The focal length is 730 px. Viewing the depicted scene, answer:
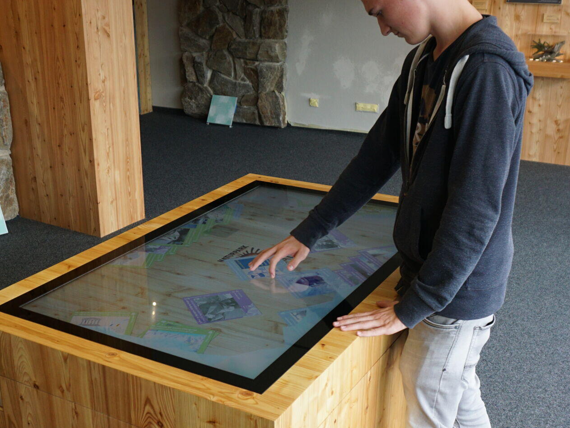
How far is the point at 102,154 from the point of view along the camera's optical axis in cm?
384

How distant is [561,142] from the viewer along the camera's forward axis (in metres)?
5.55

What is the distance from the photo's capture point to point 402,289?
5.23 feet

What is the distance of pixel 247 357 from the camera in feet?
4.33

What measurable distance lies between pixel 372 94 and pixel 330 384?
5.16 meters

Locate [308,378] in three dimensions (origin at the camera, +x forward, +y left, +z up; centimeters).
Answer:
(125, -4, -29)

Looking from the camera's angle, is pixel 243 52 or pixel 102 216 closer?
pixel 102 216

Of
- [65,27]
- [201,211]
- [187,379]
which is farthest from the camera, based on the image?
[65,27]

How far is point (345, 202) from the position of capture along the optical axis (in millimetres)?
1810

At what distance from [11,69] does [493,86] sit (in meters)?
3.26

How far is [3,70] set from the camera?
3.95 m

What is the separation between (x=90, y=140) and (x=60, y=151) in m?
0.25

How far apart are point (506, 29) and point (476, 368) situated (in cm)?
353

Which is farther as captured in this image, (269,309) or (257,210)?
(257,210)

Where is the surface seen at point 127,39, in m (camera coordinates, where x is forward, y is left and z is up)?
(3.92, 0.85, 0.93)

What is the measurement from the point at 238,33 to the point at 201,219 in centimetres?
487

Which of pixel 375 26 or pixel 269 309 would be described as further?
pixel 375 26

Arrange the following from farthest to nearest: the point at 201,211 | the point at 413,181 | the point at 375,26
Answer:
the point at 375,26 → the point at 201,211 → the point at 413,181

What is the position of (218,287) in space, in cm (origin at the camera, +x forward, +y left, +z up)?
(162, 15, -16)

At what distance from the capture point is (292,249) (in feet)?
5.85

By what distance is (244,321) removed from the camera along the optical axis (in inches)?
57.6

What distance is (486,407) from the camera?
257 centimetres

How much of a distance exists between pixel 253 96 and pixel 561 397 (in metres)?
4.61
